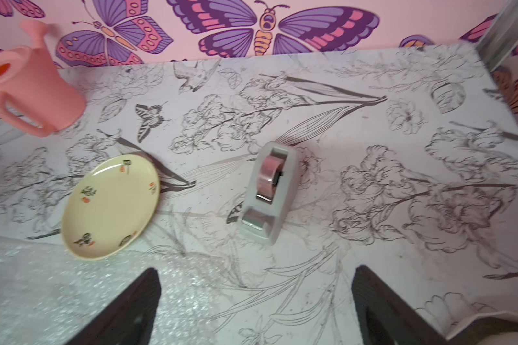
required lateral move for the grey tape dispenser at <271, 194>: right
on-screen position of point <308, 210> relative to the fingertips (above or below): above
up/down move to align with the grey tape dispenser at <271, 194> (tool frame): down by 71 mm
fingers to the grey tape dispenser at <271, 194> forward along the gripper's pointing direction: 158 mm
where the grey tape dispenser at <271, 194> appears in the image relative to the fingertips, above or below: above
